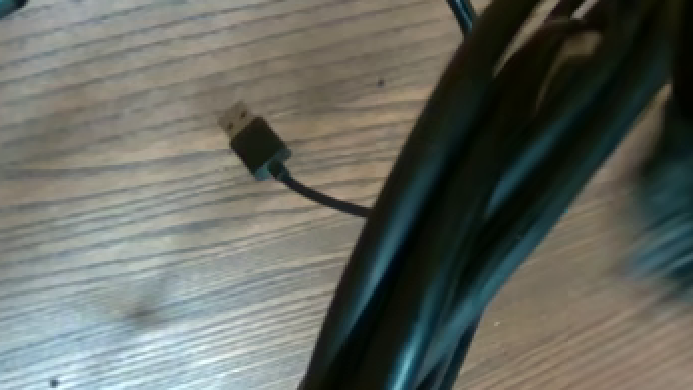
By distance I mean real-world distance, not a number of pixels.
- Any idea how far pixel <139, 252> is from pixel <324, 41>?
- 12.3cm
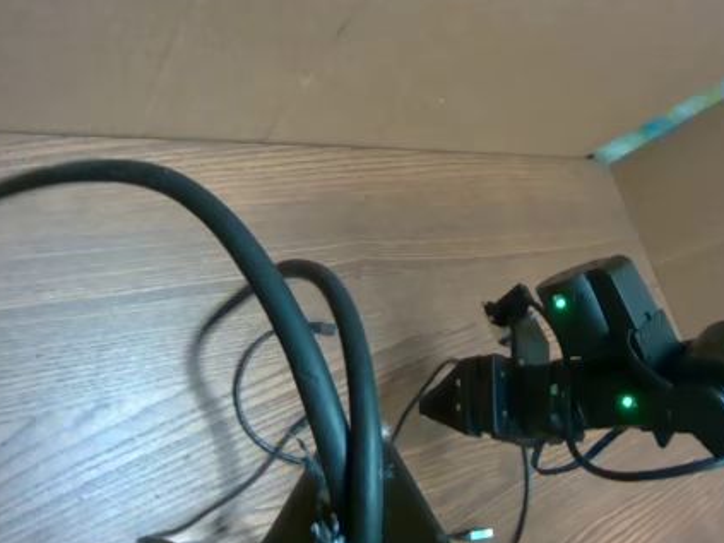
- Any idea how far pixel <151, 358> is from pixel <464, 257>?
- 43.4cm
